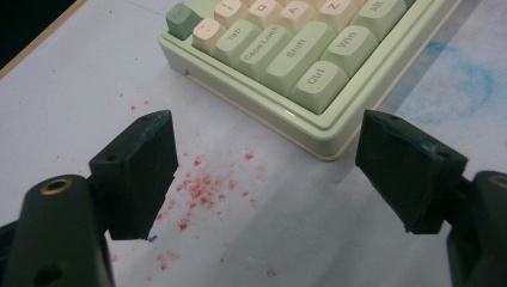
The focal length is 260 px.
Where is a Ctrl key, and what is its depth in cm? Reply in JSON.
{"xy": [317, 87], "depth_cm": 11.1}
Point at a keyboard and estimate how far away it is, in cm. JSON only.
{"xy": [305, 61], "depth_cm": 12.1}
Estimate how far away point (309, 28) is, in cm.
12.8
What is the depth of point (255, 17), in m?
0.144
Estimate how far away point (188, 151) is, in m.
0.158
